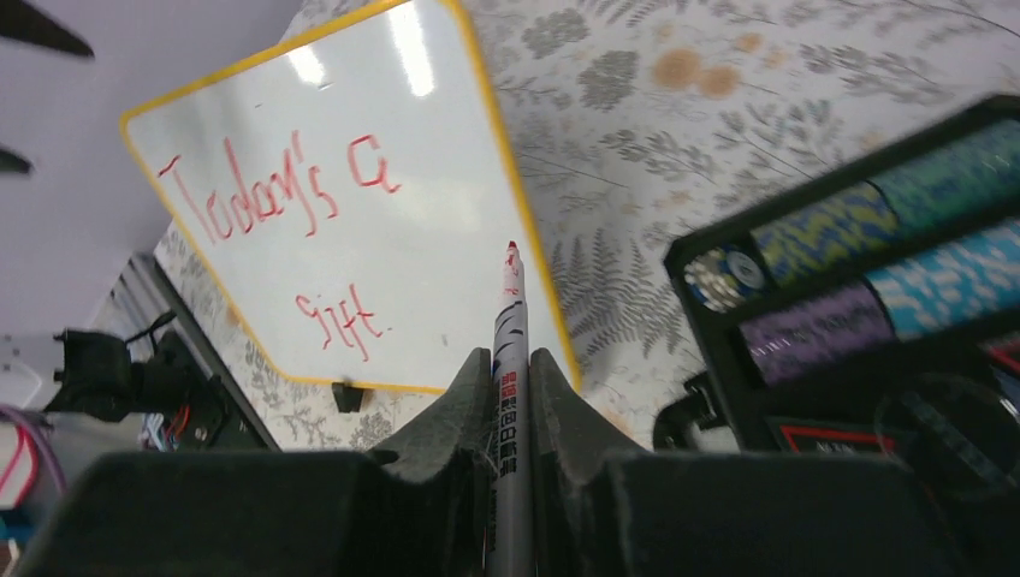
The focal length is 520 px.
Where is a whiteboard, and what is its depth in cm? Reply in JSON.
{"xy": [324, 159], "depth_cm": 34.8}
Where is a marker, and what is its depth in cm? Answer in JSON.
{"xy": [511, 553], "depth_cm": 8.6}
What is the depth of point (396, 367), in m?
0.45
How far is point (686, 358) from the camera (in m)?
0.38
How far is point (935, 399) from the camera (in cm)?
25.8
